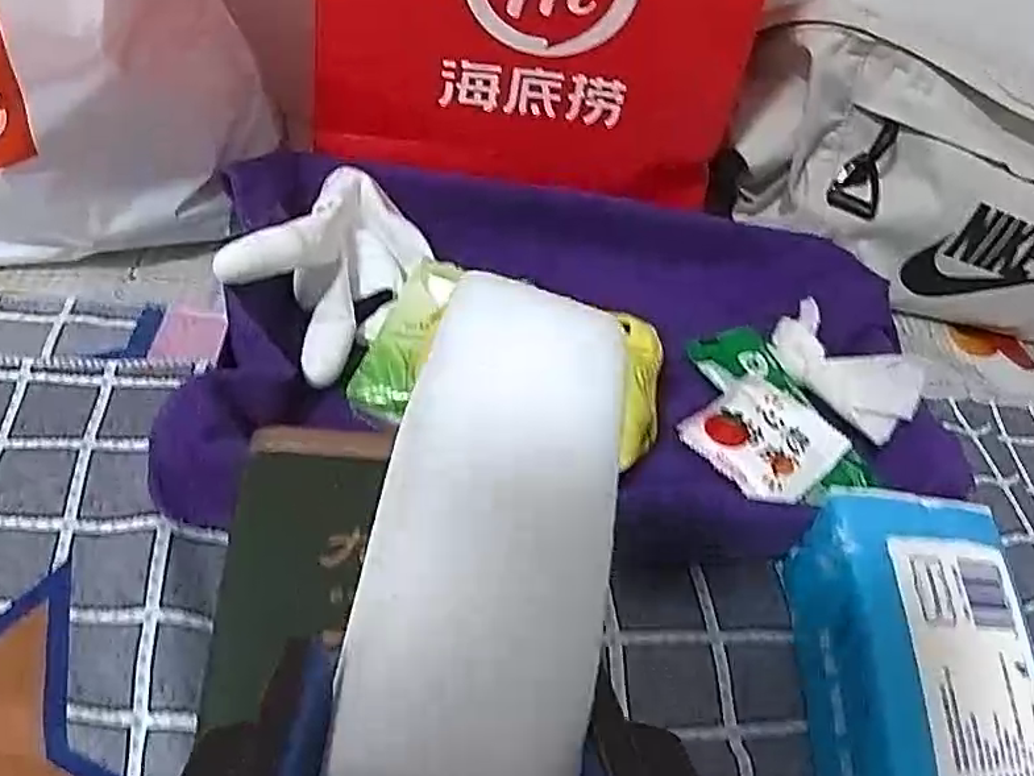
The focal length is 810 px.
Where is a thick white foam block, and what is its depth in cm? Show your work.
Location: (474, 631)
Edges: (370, 539), (606, 584)
Size in pixels = √((606 − 370)² + (584 − 539)²) = 240 px
True size ≈ 3.2 cm
Depth = focal length × true size ÷ size in pixels = 810 × 3.2 ÷ 240 = 10.8 cm
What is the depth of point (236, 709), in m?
0.202
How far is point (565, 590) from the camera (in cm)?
10.5
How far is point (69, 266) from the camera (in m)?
0.393
